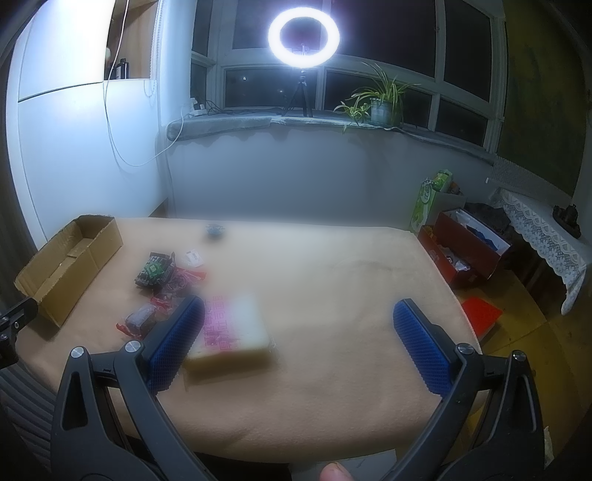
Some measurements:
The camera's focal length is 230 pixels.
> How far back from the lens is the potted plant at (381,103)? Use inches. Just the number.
28.3
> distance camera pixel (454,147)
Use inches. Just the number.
30.9
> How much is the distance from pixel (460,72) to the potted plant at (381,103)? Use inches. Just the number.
53.2
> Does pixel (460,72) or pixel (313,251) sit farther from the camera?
pixel (460,72)
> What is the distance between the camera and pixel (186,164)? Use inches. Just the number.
32.5
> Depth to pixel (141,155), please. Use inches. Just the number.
25.7
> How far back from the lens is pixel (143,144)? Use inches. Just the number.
25.6
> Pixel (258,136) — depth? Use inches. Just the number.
30.9
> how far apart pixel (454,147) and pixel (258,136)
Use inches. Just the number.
33.3
